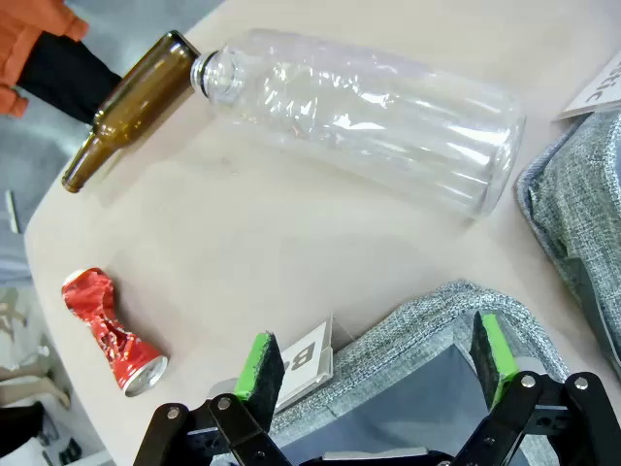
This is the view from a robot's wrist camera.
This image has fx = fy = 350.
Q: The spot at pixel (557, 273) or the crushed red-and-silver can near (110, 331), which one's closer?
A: the spot at pixel (557, 273)
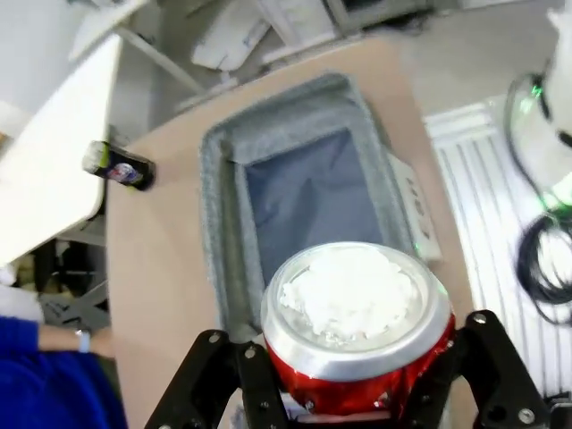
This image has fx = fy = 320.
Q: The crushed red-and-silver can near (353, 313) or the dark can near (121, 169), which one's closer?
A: the crushed red-and-silver can
